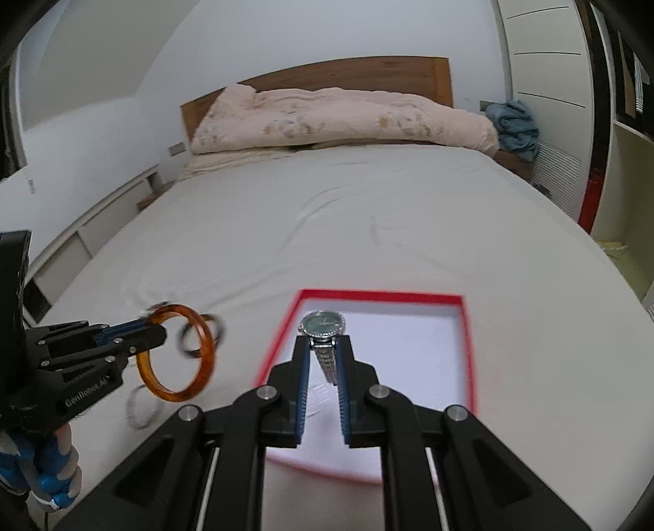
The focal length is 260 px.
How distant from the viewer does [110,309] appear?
42.1cm

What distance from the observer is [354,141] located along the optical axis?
1.118 metres

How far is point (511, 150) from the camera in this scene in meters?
1.074

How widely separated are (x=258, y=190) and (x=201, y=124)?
2.952 feet

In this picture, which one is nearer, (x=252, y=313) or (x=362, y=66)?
(x=252, y=313)

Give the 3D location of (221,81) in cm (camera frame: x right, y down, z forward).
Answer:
(-70.0, -125.7, 128.8)

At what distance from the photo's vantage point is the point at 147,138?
152.1 centimetres

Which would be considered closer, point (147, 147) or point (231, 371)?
point (231, 371)

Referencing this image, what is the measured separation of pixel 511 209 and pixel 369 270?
0.431 metres

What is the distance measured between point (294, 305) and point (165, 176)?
2147 mm

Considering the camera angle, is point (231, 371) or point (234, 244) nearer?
point (231, 371)

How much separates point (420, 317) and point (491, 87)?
1.817m

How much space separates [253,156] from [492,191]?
1100 mm

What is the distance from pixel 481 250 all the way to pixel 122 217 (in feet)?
6.693

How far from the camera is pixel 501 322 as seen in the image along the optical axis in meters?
0.271

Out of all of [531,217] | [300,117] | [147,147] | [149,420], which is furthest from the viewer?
[147,147]

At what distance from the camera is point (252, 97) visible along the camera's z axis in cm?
129.1

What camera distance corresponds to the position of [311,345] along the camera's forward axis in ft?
0.397

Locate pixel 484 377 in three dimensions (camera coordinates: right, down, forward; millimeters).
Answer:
(172, 120, 221)

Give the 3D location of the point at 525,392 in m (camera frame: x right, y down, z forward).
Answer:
(0.218, 0.135, 0.190)

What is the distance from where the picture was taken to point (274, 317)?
34.7 centimetres

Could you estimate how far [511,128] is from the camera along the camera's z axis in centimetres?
102.4

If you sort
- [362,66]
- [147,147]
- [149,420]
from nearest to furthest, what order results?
[149,420] < [362,66] < [147,147]
